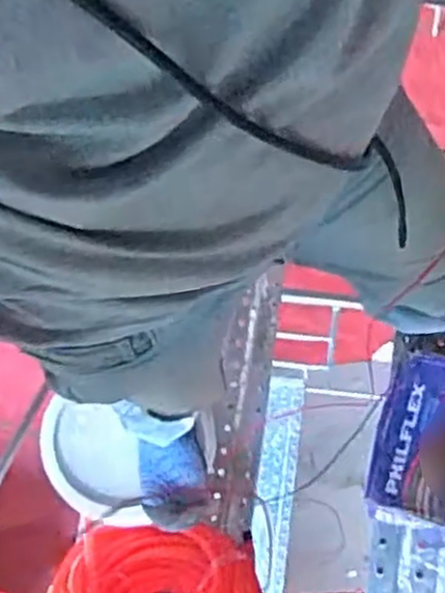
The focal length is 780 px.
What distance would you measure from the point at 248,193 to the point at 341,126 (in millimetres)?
53

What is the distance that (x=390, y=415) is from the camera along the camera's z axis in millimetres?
1229

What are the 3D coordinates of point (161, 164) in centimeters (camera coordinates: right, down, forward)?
(-2.4, -5.3, 34.0)

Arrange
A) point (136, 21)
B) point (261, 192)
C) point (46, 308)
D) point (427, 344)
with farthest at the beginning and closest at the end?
point (427, 344) → point (46, 308) → point (261, 192) → point (136, 21)

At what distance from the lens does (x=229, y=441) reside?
5.861ft

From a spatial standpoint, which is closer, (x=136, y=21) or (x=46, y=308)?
(x=136, y=21)

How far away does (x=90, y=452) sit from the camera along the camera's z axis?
1.408 meters

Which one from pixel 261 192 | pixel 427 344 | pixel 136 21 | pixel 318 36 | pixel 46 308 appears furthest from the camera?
pixel 427 344

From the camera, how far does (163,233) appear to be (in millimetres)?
389

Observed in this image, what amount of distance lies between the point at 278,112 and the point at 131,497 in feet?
3.718

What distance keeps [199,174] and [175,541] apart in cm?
131.1

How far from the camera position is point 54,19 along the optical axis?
0.258 metres

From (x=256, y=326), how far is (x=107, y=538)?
0.595 metres

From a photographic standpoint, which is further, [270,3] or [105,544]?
[105,544]

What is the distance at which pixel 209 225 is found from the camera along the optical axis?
395 millimetres

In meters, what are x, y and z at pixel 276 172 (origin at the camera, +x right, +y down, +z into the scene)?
(0.026, -0.055, 0.372)

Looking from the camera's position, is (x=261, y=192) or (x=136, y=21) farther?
(x=261, y=192)

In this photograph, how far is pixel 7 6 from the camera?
24.7 cm

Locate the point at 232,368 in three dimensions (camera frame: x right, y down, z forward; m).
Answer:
(0.026, 0.170, 1.811)

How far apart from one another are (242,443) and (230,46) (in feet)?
5.080

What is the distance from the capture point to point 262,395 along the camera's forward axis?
183.8 cm

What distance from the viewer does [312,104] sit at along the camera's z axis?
0.348m

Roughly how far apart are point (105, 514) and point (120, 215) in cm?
109.9
